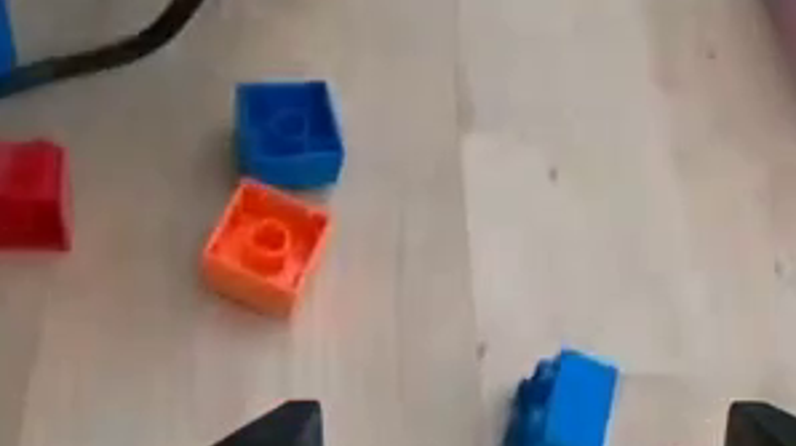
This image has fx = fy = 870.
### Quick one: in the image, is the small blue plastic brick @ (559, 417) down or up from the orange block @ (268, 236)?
Down

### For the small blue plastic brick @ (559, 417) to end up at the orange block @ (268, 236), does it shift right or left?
Left

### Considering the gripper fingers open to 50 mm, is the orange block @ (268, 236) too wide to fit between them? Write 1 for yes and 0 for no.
0

